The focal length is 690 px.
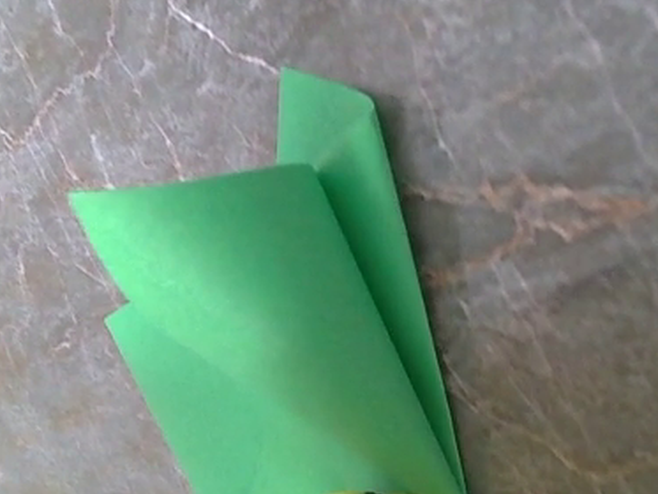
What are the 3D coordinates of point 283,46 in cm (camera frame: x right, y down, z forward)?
(-0.5, -2.3, 8.1)

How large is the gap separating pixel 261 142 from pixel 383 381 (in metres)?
0.034

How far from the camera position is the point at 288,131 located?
8.3 cm

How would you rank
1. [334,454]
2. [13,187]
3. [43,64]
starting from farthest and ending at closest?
1. [13,187]
2. [43,64]
3. [334,454]

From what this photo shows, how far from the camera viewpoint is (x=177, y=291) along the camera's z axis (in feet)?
0.221

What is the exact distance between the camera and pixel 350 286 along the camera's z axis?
7.3cm

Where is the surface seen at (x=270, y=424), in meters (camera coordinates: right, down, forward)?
(-0.008, 0.026, 0.100)

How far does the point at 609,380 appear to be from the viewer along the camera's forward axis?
0.212 ft

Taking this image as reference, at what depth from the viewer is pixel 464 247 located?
7.2cm

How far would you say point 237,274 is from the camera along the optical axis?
0.067 meters

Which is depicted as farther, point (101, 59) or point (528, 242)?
point (101, 59)

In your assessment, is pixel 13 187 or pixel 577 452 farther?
pixel 13 187

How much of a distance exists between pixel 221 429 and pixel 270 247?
2.07 inches

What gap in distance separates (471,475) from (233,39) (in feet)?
0.198

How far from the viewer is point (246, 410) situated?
104 millimetres

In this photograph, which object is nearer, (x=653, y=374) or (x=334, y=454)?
(x=653, y=374)

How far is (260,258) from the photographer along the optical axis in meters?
0.067

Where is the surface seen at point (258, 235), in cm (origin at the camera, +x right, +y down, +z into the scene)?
(-0.7, -0.1, 6.7)

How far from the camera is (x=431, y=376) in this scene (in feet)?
0.256

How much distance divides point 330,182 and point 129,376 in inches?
2.87

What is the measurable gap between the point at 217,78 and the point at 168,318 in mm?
36

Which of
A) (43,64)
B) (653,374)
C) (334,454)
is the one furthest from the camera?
(43,64)

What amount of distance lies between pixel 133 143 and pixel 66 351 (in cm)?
6.1
